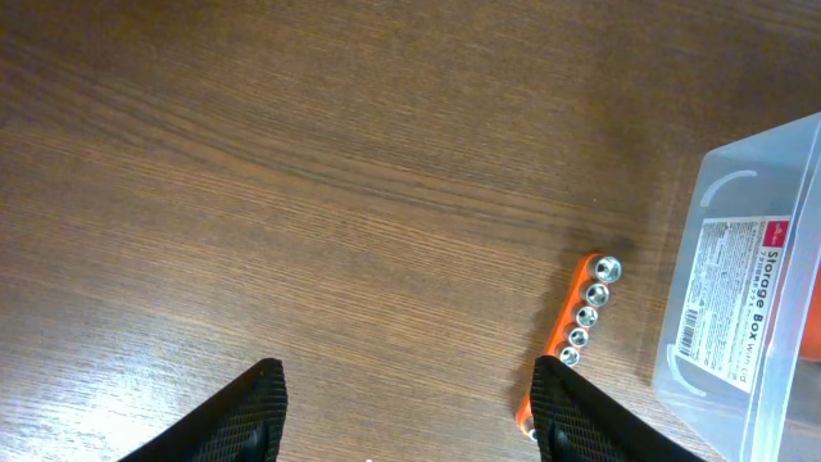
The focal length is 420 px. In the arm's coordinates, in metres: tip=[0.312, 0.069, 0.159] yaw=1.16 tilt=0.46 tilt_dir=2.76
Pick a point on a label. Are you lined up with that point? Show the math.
Label: at (736, 262)
Spot straight below the gripper: (414, 286)
Offset right in the image: about 0.177 m
Offset up in the image: about 0.019 m
Image right, in the arm's axes = (cos(yaw), sin(yaw)) = (cos(1.16), sin(1.16)) = (0.399, 0.917)
Image up, in the arm's axes = (-sin(yaw), cos(yaw)) = (-0.917, 0.399)
Move = offset right * image right + offset up * image up = 0.177 * (0.399, 0.917) + 0.019 * (-0.917, 0.399) = (0.053, 0.170) m
New position = tip + move = (0.312, 0.069) + (0.053, 0.170) = (0.365, 0.239) m
Distance to move = sqrt(0.053^2 + 0.170^2) = 0.178 m
Lined up (within 0.02 m)? 0.178 >= 0.02, so no
